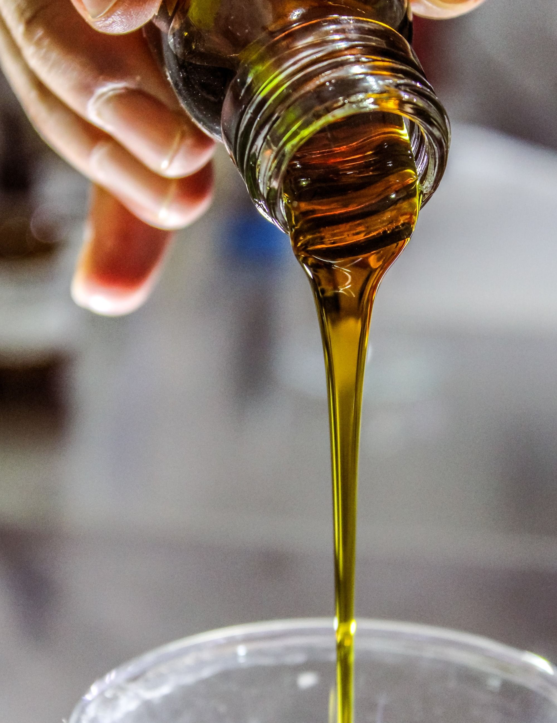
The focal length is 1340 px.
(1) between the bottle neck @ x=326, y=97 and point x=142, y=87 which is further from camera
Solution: point x=142, y=87
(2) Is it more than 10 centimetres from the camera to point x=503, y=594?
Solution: yes
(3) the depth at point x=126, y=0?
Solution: about 20.0 centimetres
